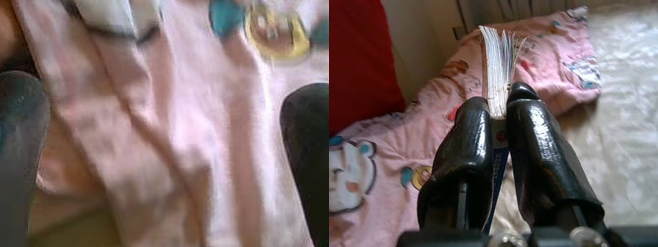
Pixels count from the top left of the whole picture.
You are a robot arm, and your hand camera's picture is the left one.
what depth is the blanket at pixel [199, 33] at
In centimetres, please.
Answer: Its depth is about 41.3 centimetres.
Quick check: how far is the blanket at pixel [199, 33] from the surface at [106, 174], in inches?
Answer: About 6.7 inches apart.
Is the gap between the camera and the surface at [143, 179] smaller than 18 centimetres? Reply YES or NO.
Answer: NO
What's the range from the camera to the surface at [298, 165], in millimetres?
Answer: It's about 100 millimetres away.
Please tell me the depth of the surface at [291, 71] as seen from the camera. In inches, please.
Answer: Around 16.4 inches.
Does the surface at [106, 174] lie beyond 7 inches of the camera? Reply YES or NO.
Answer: YES
